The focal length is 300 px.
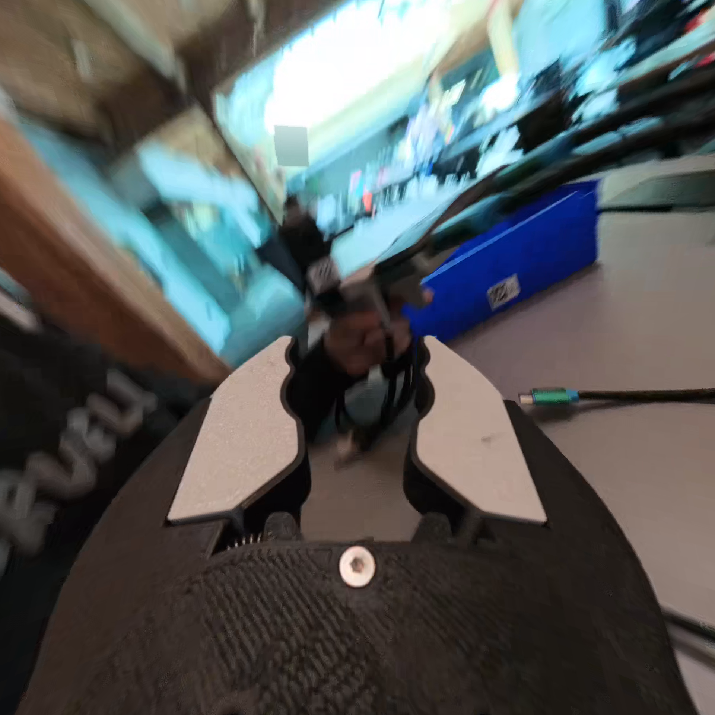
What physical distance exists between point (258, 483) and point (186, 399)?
1.239ft

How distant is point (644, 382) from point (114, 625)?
1.089ft

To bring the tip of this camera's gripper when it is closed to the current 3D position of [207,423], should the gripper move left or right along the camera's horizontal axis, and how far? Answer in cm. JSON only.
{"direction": "left", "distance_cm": 4.1}

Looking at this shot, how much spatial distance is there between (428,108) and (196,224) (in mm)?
4067

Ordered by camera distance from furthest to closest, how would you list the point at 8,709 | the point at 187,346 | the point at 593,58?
the point at 593,58, the point at 187,346, the point at 8,709

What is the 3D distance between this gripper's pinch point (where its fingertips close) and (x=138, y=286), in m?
0.863

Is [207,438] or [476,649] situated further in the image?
[207,438]

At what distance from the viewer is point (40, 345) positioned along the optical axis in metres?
0.304

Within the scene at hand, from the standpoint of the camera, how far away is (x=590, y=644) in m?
0.042

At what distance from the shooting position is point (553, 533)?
0.192 ft

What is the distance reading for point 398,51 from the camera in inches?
167.56

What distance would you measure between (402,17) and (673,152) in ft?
14.597

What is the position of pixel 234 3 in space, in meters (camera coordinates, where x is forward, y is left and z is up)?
(3.614, 1.483, 4.265)

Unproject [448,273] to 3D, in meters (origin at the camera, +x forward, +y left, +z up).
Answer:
(0.369, -0.112, 0.103)

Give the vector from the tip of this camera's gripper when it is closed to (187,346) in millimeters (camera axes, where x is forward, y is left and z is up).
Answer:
(685, 472, 21)

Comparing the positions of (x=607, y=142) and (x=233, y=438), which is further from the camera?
(x=607, y=142)

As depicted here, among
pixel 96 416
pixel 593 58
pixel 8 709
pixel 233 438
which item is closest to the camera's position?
pixel 233 438

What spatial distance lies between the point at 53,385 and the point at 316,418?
0.853ft

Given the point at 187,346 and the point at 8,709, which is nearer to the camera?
the point at 8,709

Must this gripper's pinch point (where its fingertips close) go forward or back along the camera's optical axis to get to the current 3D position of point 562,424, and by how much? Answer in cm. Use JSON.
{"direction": "forward", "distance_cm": 10.2}

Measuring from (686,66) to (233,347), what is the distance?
15.365ft

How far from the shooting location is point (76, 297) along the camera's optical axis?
0.693 metres

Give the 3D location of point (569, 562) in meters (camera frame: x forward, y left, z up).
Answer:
(0.054, -0.038, -0.037)

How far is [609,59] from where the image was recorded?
3.392 metres

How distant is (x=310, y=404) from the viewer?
1.203 ft

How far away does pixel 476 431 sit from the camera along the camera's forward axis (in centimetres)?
8.0

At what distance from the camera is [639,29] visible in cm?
286.1
